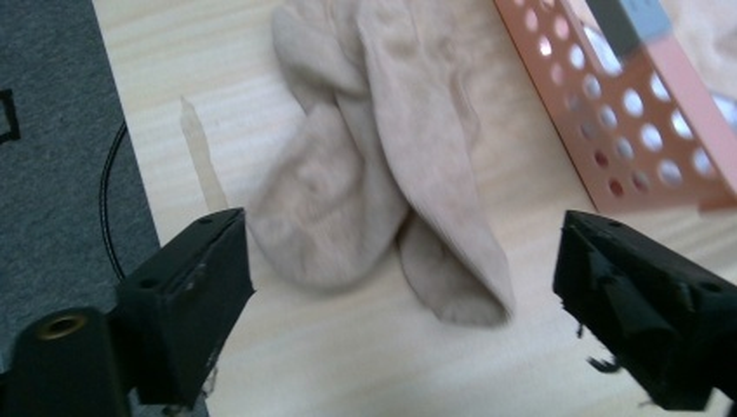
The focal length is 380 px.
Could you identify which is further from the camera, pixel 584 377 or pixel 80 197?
pixel 80 197

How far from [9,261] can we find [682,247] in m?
1.093

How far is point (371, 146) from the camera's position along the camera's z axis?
0.166 m

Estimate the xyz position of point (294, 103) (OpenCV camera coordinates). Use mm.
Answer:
(-39, -55, 197)

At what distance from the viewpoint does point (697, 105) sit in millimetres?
115

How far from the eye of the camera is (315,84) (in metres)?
0.177

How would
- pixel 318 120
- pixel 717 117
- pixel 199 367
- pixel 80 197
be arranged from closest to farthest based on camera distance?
pixel 199 367 → pixel 717 117 → pixel 318 120 → pixel 80 197

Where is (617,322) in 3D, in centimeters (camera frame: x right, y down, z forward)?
(4.9, 2.3, 7.4)

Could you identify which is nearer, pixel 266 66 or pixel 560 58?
pixel 560 58

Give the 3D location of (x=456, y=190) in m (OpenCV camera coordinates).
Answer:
(0.037, -0.008, 0.161)

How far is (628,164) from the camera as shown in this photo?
0.160 metres

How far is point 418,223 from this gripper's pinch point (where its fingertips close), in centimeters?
6.8

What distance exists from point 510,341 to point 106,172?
91.4 cm

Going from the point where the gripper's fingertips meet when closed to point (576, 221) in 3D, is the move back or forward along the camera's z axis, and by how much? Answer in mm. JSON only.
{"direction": "back", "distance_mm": 25}

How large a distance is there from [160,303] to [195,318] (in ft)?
0.036

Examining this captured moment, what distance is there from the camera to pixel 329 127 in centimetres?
17.9

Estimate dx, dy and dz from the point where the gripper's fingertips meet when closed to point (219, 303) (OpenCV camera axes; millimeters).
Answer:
(-41, 13, -33)

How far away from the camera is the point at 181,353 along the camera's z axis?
6.6 cm

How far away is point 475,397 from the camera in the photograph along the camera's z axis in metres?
0.179

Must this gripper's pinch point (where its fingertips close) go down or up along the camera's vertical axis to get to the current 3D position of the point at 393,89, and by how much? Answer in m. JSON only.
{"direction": "up", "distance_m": 0.059}

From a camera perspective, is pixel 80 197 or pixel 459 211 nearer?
pixel 459 211

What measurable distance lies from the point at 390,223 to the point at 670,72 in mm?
110

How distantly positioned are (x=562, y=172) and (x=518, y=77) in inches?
2.23

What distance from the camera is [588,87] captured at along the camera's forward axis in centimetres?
16.5

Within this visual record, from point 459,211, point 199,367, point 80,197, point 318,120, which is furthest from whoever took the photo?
point 80,197

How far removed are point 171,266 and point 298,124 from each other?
13.7cm

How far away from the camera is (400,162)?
6.17 inches
